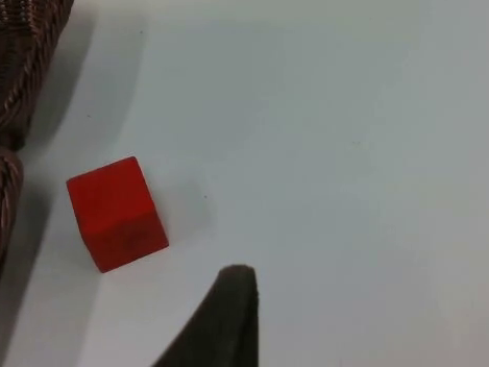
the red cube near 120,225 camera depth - 39.9cm
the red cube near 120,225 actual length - 6.5cm
